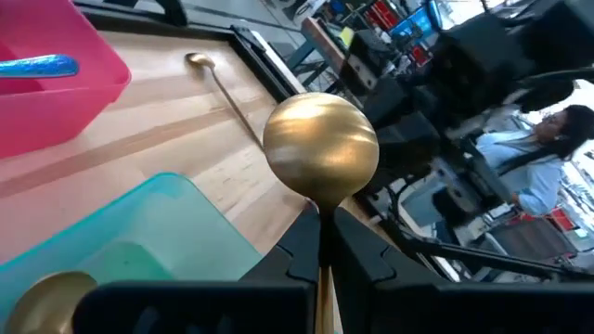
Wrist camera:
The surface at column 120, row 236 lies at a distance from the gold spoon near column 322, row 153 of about 0.180 m.
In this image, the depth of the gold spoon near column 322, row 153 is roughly 0.092 m.
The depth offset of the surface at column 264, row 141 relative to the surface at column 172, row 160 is -0.181 m.
